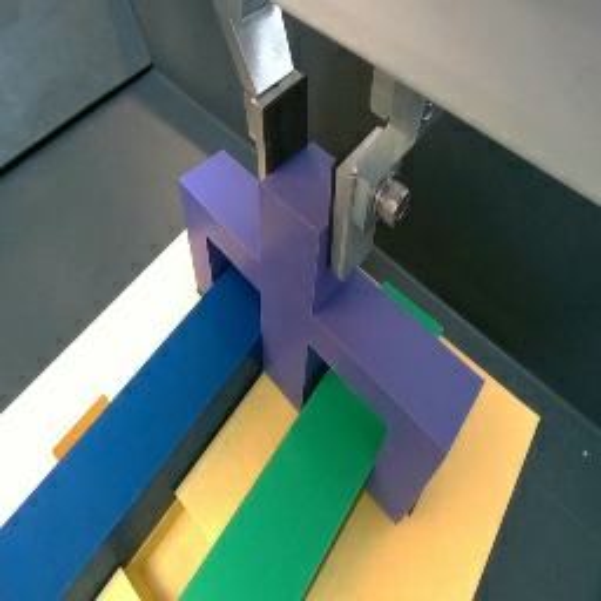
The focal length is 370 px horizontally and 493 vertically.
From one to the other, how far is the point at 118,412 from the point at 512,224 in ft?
0.81

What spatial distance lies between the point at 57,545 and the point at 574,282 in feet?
0.97

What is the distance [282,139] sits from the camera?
0.15 metres

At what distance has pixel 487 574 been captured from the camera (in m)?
0.21

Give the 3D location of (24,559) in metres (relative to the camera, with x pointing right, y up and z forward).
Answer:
(-0.109, -0.079, 0.147)

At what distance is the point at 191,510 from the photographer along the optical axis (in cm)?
17.9

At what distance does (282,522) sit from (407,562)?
0.07 m

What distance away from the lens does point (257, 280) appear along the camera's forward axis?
0.19 metres

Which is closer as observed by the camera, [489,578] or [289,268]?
[289,268]

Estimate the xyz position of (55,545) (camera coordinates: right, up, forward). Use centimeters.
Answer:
(-9.8, -7.6, 14.9)

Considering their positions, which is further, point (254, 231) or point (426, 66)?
point (254, 231)

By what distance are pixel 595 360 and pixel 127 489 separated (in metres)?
0.28

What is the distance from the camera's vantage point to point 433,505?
182 mm

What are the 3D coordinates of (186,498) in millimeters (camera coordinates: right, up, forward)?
(-53, -74, 182)

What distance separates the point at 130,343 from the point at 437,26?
20.7 centimetres

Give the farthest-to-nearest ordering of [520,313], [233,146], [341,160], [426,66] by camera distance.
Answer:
1. [233,146]
2. [520,313]
3. [341,160]
4. [426,66]

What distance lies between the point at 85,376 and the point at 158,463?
0.259ft

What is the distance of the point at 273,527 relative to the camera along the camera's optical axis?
15.3 centimetres

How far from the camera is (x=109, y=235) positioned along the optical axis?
0.33 meters

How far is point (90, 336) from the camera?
22.1cm

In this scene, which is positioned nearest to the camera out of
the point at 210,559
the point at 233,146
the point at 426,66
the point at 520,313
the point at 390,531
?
the point at 426,66

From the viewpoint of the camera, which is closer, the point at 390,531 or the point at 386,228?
the point at 390,531

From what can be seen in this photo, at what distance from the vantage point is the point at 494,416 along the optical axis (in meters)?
0.20
